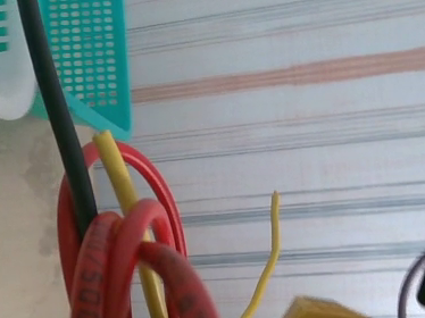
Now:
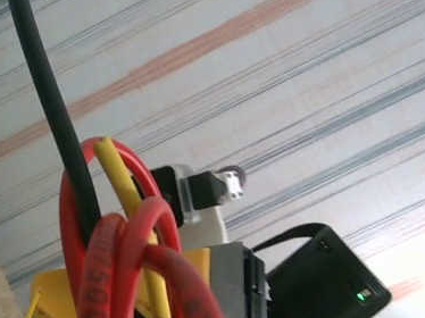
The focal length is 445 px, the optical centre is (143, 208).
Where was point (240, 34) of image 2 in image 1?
out of view
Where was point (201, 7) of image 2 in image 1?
[395, 24]
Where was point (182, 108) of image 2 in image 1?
[331, 121]
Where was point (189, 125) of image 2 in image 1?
[331, 141]
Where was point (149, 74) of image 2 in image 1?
[311, 75]
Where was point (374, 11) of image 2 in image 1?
out of view
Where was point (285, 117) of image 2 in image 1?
out of view
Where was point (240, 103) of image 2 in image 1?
[394, 139]
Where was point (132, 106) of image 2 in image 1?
[280, 100]
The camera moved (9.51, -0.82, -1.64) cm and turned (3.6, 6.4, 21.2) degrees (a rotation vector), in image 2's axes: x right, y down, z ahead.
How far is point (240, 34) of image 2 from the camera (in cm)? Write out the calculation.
In image 1: out of view, so can't triangulate
Estimated depth ≈ 76.3 cm
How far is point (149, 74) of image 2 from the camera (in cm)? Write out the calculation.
In image 1: (311, 75)
Lens distortion: small
Corrected for the turn = (311, 75) rotated by (-3.6, -6.4, -21.2) degrees = (204, 68)
Shift in x = 204 - 149 = 55 px
Pixels from centre = 204 - 143 = 61 px
Depth = (focal length × move right - pixels from centre × move ahead) / shift = (445 × 9.51 - 61 × (-1.64)) / 55 = (4231.95 - (-100.04)) / 55 = 4331.99 / 55 = 78.8 cm
